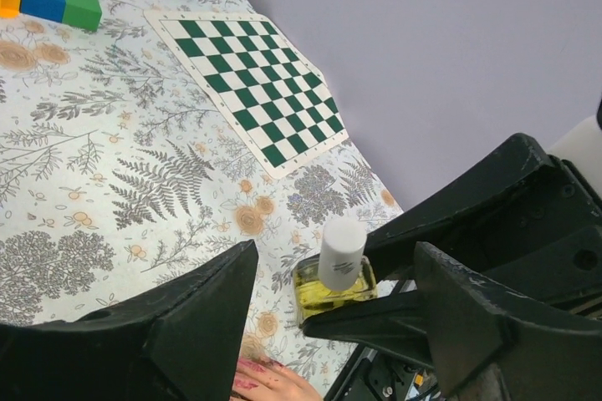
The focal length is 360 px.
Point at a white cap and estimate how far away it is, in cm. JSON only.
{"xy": [344, 234], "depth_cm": 12.5}
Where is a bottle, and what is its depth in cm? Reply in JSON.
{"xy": [334, 277], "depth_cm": 13.9}
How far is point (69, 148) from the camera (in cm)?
37.9
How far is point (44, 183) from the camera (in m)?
0.346
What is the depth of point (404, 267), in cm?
18.6
